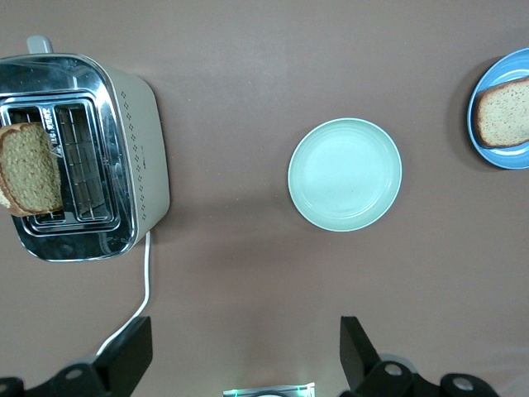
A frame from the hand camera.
Prompt: If the gripper moves right, does it get farther from the slice?
Response: yes

Prompt: From the camera's view, is the plate @ (345, 165) to the right of my hand?
Response: yes

Prompt: With the gripper not moving, is it right or left that the toaster must go in the image to align with it?
Response: right

Prompt: Which vertical direction in the image leads the gripper toward the slice?
Response: up

Prompt: Thinking about the plate @ (345, 165), would the toaster need to go farther away from the camera or closer to the camera to end up in the same spot?
Response: farther

Prompt: Starting at the toaster in the picture, would you move down or up to reach the slice?
Response: down

Prompt: Using the plate @ (345, 165) as the baseline, is the slice farther from the camera or closer to it?
Response: closer

Prompt: Which vertical direction in the frame moves the gripper toward the plate @ (345, 165)?
Response: up

